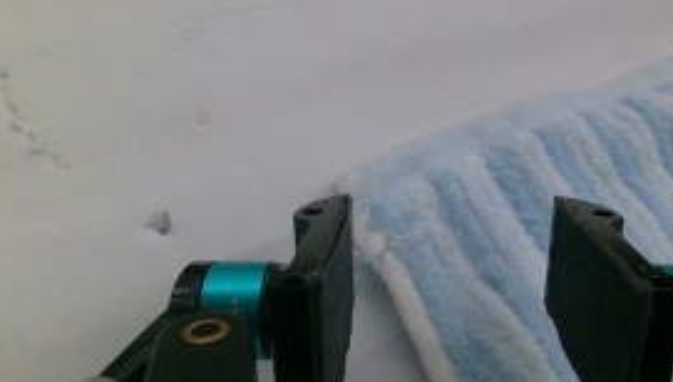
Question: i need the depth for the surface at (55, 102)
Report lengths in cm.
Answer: 14.7

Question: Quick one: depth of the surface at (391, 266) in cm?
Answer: 12.9

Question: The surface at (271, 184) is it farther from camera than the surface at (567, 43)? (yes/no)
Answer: no

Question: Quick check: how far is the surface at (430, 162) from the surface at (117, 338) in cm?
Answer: 8.7

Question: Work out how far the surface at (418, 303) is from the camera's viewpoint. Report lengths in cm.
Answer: 12.4

